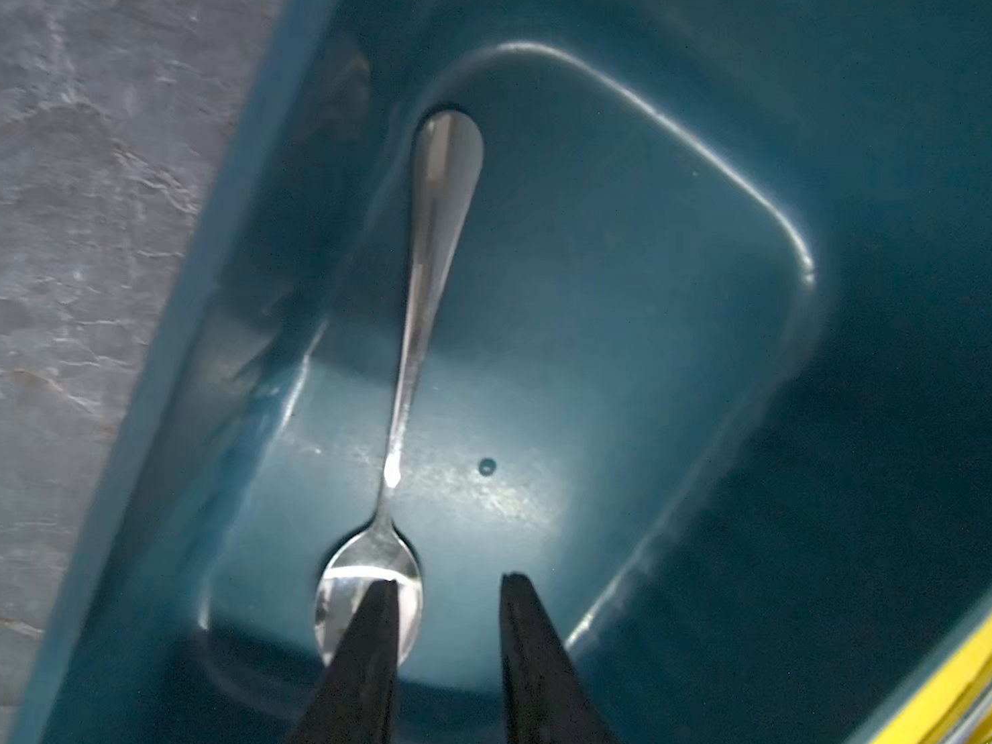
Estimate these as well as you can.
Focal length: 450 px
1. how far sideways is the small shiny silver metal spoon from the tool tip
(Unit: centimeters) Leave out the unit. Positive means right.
-2.0
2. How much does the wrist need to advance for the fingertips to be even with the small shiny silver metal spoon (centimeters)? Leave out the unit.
4.7
